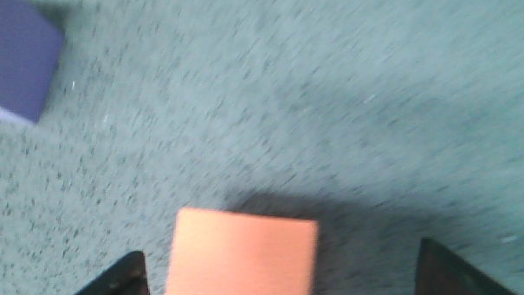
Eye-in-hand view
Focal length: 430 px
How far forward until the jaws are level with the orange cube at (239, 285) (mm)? 46 millimeters
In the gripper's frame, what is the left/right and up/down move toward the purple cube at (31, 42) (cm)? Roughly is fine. 14 centimeters left / 5 centimeters up
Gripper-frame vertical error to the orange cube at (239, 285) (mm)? 37 millimeters down
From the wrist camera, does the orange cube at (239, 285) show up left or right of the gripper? Left
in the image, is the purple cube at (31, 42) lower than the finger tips No
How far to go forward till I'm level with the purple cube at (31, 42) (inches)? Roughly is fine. 6 inches
